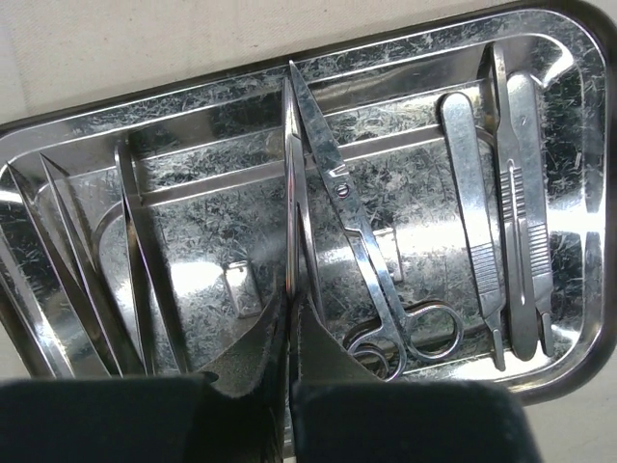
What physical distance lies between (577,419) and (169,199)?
0.222 metres

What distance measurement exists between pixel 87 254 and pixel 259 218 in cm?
7.1

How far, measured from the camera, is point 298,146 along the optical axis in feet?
0.458

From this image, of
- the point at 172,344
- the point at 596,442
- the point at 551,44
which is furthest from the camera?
the point at 596,442

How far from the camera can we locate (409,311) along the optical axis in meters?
0.162

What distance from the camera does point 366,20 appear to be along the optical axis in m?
0.129

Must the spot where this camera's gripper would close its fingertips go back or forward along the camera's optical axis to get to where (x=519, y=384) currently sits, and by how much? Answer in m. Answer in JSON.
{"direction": "forward", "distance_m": 0.029}

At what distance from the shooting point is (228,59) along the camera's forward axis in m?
0.131

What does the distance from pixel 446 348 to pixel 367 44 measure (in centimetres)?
13.0

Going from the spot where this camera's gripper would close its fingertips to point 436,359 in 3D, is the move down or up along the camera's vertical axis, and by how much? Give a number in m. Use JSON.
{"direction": "down", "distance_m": 0.032}

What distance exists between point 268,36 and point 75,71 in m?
0.069

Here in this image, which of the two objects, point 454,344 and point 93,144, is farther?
point 454,344

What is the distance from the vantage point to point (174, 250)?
0.151 m

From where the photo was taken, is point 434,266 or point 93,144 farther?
point 434,266

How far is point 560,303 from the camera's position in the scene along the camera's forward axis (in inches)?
6.53

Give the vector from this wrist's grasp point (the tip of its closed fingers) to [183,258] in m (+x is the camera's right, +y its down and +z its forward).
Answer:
(-0.045, -0.015, 0.004)

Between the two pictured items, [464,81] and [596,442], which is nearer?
[464,81]

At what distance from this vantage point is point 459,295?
162 millimetres

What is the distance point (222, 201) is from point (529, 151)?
0.121 m

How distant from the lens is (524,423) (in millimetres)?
32

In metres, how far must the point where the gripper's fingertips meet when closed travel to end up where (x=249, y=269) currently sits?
0.022

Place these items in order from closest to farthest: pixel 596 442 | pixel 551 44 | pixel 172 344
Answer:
pixel 551 44 < pixel 172 344 < pixel 596 442

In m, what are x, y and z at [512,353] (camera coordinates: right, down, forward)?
(0.091, 0.055, 0.172)

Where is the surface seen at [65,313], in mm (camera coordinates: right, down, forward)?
(-105, 33, 156)

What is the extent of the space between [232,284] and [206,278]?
1.1 centimetres

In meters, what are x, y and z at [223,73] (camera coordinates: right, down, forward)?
(-0.032, -0.056, 0.130)

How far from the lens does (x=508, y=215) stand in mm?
152
